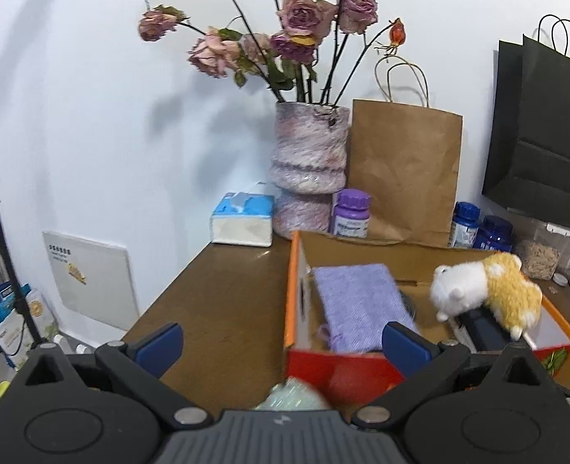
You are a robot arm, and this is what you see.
<question>Let me know the depth of the spot at pixel (228, 343).
A) 1.317 metres
B) 0.317 metres
C) 0.155 metres
D) 0.646 metres</question>
<answer>B</answer>
<question>depth from camera for the spot at pixel (152, 57)
A) 0.152 metres
B) 1.179 metres
C) 0.301 metres
D) 0.595 metres</question>
<answer>D</answer>
<question>depth check: the spot at pixel (339, 268) beyond the spot at pixel (259, 260)?
A) No
B) Yes</question>
<answer>A</answer>
<question>Of the spot at pixel (519, 262) and the spot at pixel (272, 295), which one is farther from the camera?
A) the spot at pixel (272, 295)
B) the spot at pixel (519, 262)</question>
<answer>A</answer>
<question>In the actual world, the spot at pixel (272, 295) is how far from the spot at pixel (519, 262)?
A) 0.192 metres
B) 0.317 metres</question>
<answer>B</answer>
<question>How far back from the lens is the spot at pixel (286, 375)?
A) 0.488 metres
B) 0.231 metres</question>
<answer>B</answer>
<question>Please compute the straight-line distance between the spot at pixel (152, 57) and the spot at pixel (228, 343).
A) 0.643 metres
B) 0.342 metres</question>
<answer>A</answer>
<question>How distant is the spot at pixel (339, 268) from the spot at pixel (286, 375)?
A) 0.308 metres
B) 0.187 metres</question>
<answer>B</answer>
